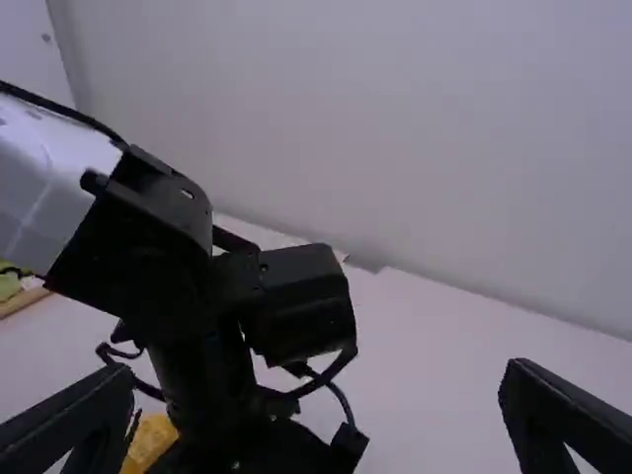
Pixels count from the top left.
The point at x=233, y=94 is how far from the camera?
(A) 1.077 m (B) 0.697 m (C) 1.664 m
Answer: B
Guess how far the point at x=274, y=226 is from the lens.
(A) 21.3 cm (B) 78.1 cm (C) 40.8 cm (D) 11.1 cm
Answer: B
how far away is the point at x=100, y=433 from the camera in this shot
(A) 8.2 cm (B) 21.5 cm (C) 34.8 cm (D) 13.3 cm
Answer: A
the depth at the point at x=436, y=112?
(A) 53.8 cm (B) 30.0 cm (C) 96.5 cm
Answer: A
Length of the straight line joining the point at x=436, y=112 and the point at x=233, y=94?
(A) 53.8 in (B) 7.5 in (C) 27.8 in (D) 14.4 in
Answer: D
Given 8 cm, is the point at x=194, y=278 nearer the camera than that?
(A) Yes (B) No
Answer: B
